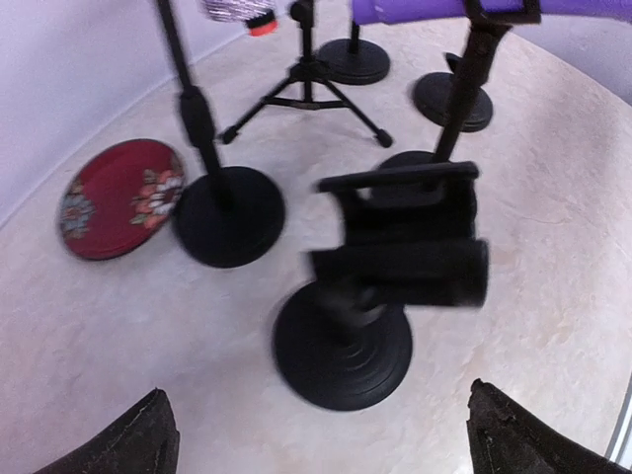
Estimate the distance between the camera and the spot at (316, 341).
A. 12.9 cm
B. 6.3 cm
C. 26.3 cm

C

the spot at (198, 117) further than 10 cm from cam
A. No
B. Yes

B

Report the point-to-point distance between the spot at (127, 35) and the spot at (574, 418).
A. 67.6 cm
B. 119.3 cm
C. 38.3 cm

A

